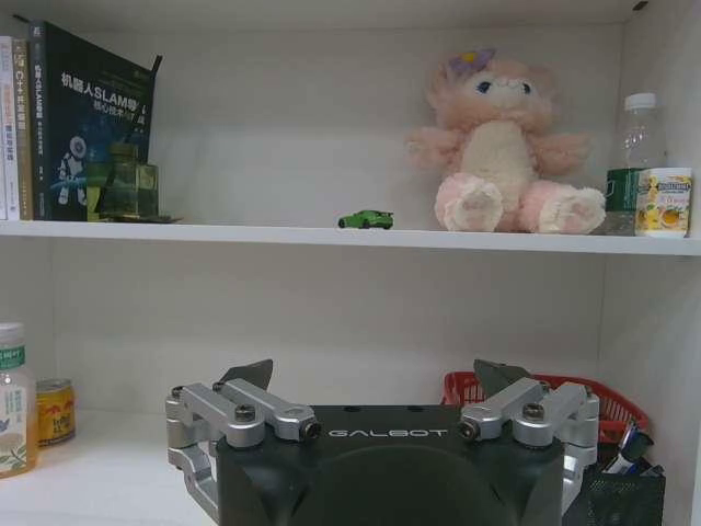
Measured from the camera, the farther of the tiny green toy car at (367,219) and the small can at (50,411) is the small can.
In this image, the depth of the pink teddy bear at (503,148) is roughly 22 inches.
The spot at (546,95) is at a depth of 24 inches.
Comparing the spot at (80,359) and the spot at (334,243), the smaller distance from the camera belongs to the spot at (334,243).
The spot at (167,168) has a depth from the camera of 29 inches.
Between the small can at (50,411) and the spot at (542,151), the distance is 32 inches.
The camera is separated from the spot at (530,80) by 23 inches.
